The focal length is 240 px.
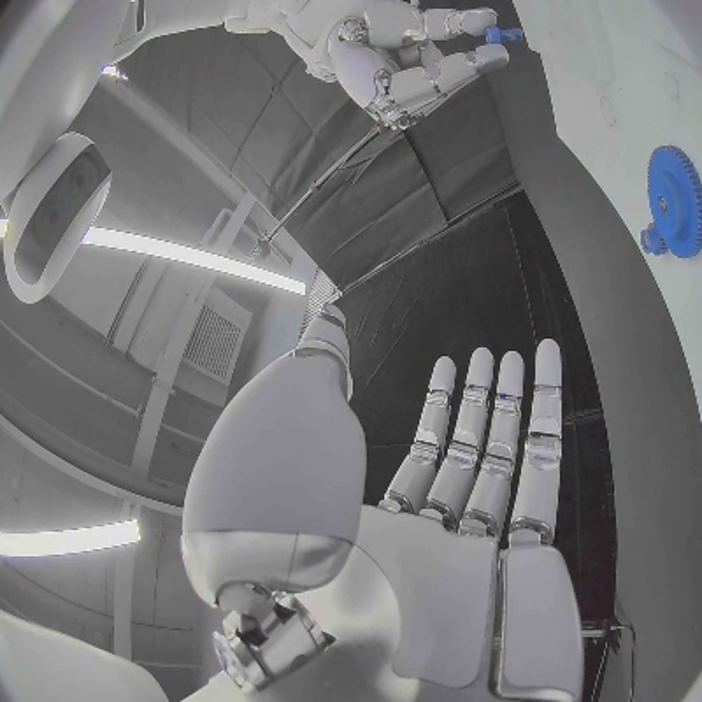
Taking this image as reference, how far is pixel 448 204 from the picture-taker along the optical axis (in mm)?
1128

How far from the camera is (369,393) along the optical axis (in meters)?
1.13

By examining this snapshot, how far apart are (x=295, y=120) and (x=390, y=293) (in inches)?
33.70

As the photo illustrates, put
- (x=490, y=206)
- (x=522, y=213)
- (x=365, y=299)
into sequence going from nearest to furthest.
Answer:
(x=522, y=213) → (x=490, y=206) → (x=365, y=299)

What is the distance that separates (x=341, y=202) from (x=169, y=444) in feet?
4.83

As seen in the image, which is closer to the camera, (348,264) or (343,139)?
(343,139)

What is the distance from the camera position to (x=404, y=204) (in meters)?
1.12

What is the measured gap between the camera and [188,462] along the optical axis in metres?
1.13

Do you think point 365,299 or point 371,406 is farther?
point 365,299

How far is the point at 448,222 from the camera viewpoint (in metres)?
1.16

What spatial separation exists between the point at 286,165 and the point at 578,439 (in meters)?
1.52

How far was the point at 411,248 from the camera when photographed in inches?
50.09

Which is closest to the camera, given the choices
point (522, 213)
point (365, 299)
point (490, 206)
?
point (522, 213)

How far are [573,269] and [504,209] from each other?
2.579 ft

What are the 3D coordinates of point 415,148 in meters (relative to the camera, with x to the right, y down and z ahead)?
(0.296, -0.797, 0.974)

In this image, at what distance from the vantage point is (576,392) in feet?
1.71

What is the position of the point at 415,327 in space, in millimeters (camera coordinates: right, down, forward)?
(295, -91, 1065)

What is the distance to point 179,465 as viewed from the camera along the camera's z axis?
44.72 inches

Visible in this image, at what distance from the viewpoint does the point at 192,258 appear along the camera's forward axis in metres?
1.20

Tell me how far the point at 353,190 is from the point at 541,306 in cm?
94.2

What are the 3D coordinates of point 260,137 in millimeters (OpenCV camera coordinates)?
(-457, -849, 965)

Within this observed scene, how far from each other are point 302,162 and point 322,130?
0.545ft

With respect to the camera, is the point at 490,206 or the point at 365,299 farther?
the point at 365,299
